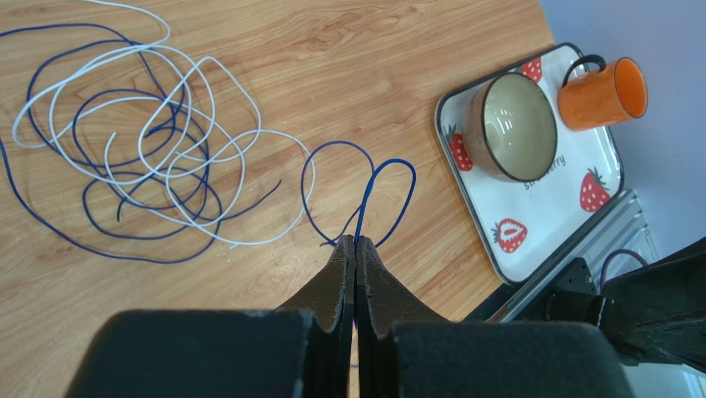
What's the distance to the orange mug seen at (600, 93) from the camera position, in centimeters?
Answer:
Approximately 49.4 cm.
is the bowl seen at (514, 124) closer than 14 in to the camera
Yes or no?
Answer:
No.
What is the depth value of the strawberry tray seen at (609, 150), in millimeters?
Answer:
Around 600 mm.
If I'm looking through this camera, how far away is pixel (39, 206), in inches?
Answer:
It's roughly 10.3 in from the lens.
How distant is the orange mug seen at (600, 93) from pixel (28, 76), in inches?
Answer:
Best guess: 24.9 in.
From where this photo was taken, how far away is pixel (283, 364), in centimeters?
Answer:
3.0 cm from the camera.
